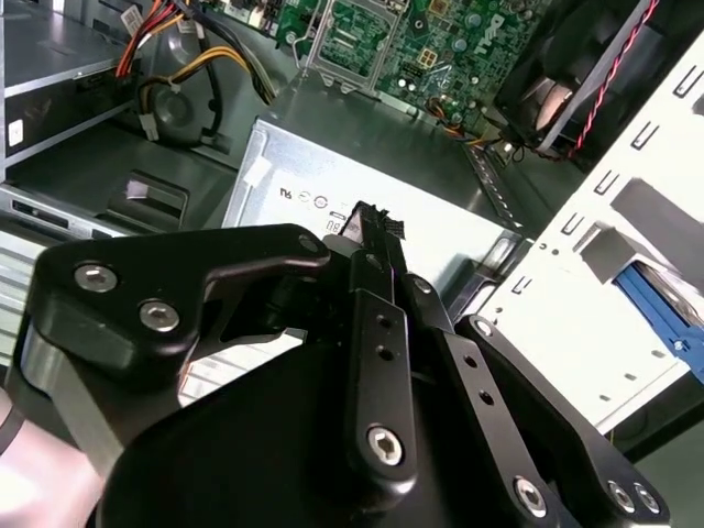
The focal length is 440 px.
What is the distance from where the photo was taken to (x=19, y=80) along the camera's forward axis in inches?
8.08

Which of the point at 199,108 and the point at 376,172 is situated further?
the point at 199,108

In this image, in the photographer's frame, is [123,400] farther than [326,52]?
No

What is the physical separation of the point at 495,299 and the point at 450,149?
0.396 feet

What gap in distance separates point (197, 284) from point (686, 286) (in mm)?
412

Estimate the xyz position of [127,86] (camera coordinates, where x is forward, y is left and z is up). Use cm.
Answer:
(30.5, 15.8, 12.4)

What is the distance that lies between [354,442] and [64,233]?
0.215 meters

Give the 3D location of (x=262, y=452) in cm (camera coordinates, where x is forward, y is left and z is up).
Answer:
(6.3, 1.3, -2.8)

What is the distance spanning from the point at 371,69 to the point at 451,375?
25.8cm

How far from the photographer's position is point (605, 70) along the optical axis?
0.168 m

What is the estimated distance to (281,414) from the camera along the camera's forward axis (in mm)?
71

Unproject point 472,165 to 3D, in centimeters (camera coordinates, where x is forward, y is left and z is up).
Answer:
(28.1, -7.9, 6.2)

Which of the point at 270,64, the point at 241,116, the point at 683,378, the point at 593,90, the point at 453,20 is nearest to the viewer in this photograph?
the point at 593,90

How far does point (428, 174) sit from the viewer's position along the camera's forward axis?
22.8 centimetres

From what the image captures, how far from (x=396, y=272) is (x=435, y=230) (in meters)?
0.091

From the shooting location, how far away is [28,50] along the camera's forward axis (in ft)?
0.769

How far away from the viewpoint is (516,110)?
0.236 metres

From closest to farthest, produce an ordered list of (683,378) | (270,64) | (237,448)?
1. (237,448)
2. (270,64)
3. (683,378)

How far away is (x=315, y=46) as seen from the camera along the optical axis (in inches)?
11.07

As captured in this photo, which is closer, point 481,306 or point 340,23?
point 481,306

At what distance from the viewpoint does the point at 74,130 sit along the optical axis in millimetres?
262

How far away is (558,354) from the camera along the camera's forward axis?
0.465 m

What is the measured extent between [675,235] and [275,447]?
1.092 feet
